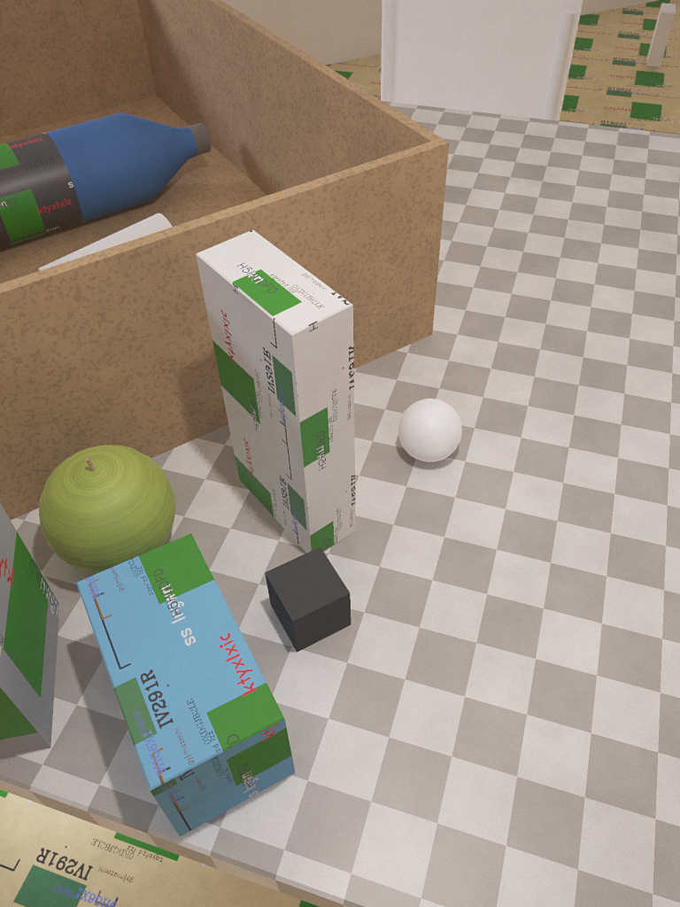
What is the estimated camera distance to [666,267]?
70.3cm

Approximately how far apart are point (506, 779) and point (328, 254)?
35.2cm

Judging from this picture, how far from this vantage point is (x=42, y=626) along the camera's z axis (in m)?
0.432

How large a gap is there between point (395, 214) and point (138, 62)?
597 mm

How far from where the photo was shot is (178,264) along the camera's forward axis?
46.3cm

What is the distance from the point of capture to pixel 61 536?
442 mm

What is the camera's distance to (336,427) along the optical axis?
42.0 cm

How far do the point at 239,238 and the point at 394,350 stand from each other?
0.247 metres

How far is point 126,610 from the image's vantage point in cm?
38.8

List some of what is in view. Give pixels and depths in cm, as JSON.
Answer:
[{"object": "cube", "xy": [309, 599], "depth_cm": 43.1}, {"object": "bottle", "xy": [88, 172], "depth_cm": 71.7}]

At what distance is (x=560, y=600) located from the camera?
1.537ft

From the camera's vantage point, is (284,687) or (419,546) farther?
(419,546)

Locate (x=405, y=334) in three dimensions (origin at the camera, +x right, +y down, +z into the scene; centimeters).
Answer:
(5.5, -10.0, 62.6)

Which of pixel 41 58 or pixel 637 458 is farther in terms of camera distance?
pixel 41 58

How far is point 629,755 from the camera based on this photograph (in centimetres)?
40.5

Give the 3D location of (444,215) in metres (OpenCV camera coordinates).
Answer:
(0.109, -0.247, 0.773)

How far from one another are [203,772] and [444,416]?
281 mm

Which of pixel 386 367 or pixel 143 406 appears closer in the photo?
pixel 143 406
